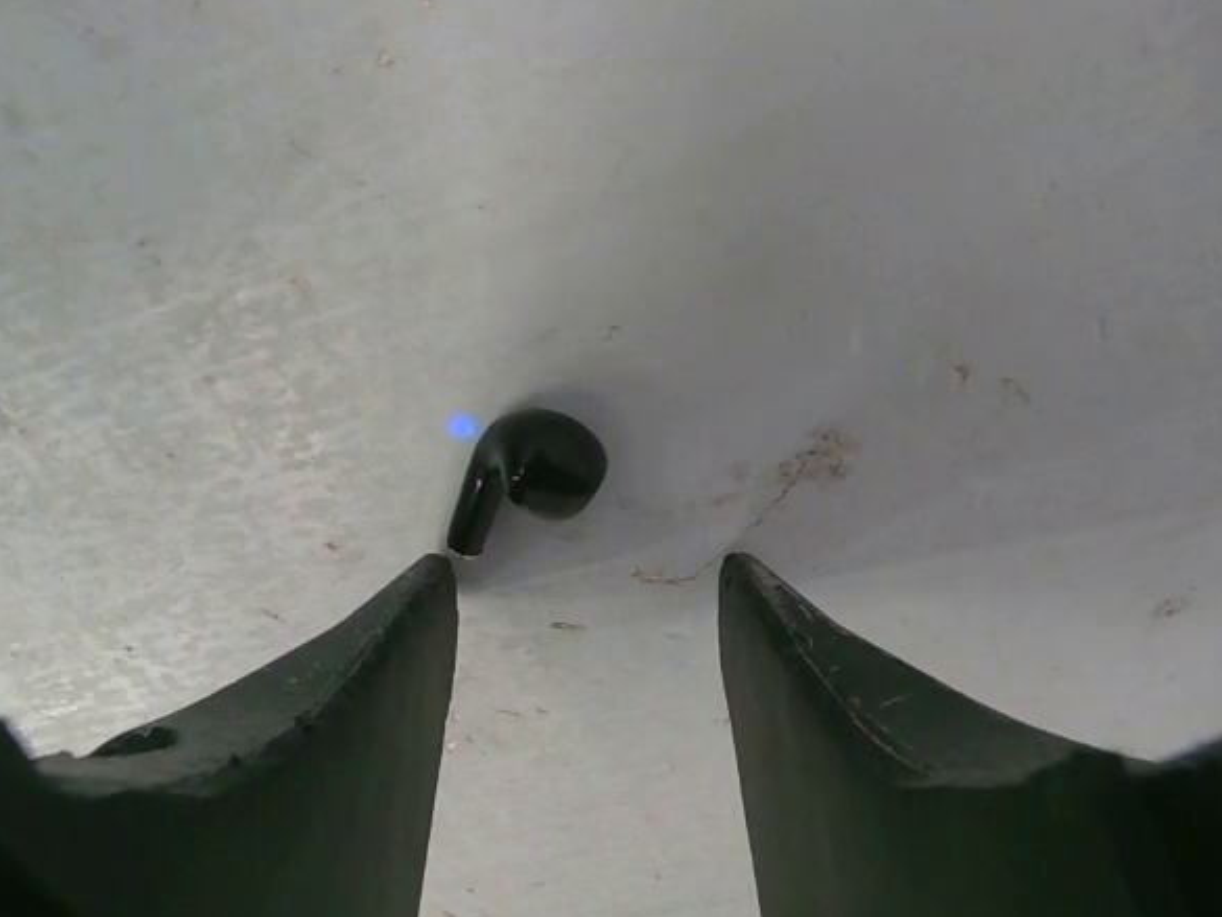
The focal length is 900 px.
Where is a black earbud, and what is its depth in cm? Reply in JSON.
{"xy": [537, 464], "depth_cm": 13.5}
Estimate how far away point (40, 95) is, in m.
0.112
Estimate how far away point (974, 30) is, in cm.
10.6
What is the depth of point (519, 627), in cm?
15.8
